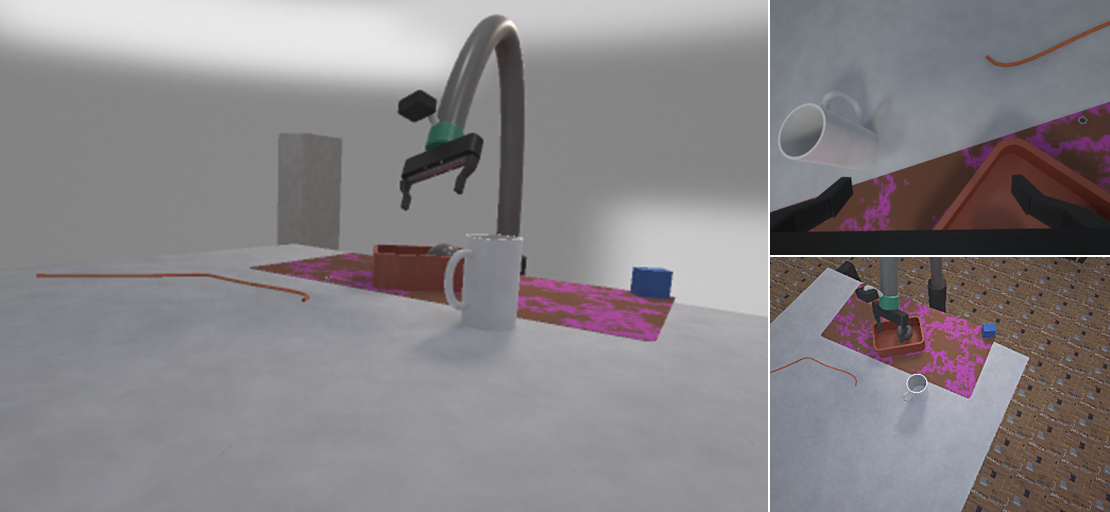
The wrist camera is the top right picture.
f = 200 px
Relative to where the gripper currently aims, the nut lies 188mm right and 24mm up.
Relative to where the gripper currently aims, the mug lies 119mm left and 5mm up.
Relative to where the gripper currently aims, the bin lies 80mm right and 72mm down.
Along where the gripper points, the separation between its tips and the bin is 103mm.
